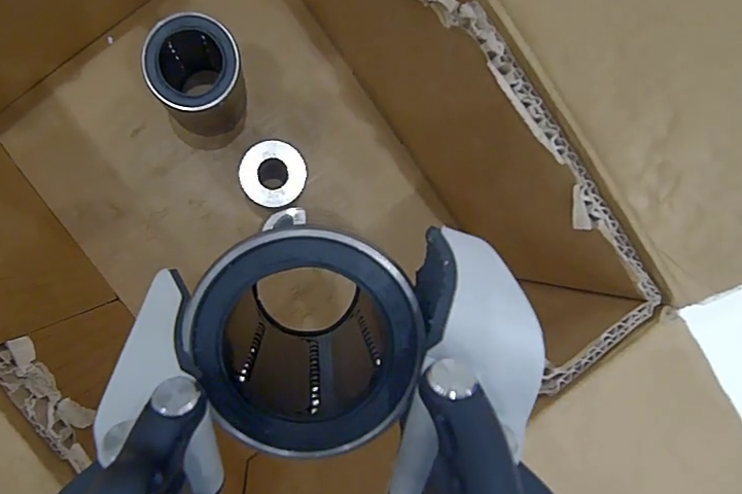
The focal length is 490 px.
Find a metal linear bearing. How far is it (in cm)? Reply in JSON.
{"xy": [217, 349], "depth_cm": 10.4}
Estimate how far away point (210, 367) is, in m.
0.104
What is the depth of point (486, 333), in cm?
9.3
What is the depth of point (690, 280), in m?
0.186
